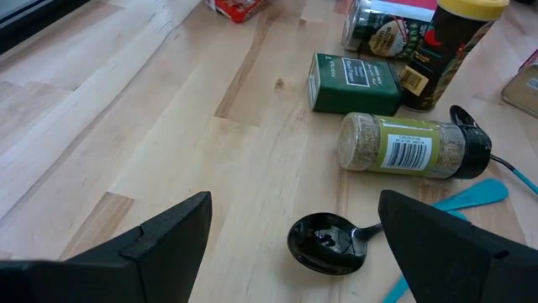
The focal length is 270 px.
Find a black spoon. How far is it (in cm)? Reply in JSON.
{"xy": [324, 244], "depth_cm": 15.7}
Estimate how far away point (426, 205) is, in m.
0.089
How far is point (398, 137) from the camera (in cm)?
19.4
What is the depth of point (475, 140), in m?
0.200
